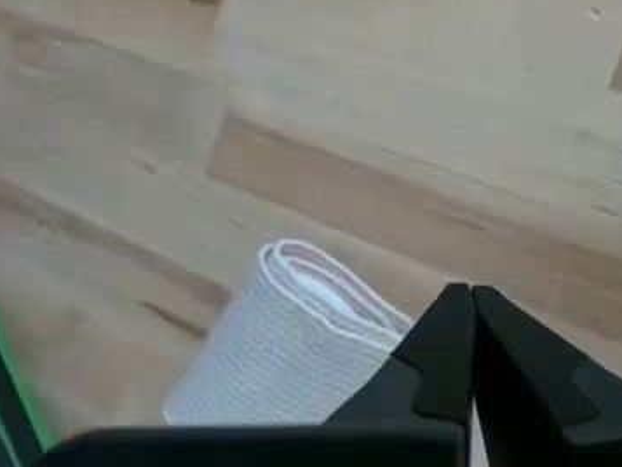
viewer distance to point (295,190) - 0.25 m.
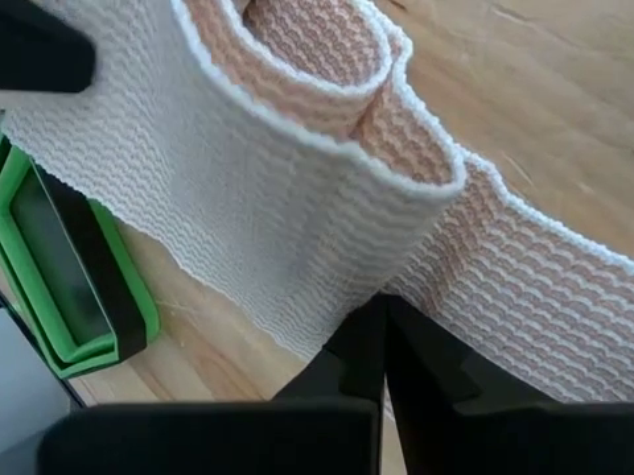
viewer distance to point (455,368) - 0.07 m.
